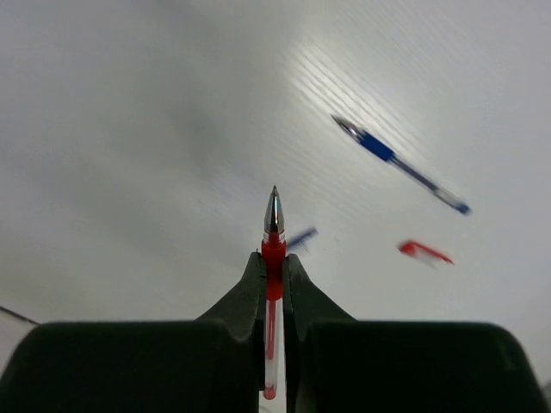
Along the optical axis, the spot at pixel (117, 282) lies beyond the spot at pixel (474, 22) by 8 cm.
